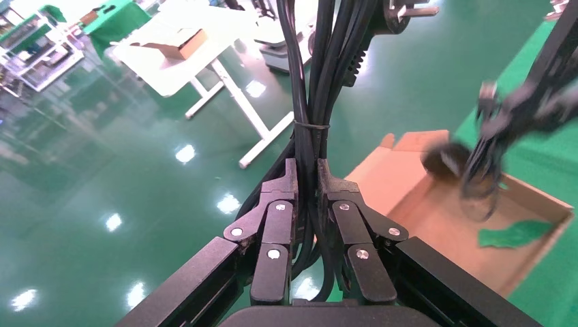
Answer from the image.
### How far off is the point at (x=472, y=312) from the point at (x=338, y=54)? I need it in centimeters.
11.0 centimeters

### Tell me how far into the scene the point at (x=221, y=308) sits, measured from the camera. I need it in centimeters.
9.7 centimeters

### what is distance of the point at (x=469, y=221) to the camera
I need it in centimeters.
42.9 centimeters

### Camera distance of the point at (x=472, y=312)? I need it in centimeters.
7.7 centimeters

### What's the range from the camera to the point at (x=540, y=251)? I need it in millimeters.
365 millimeters

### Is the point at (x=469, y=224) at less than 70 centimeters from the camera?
yes

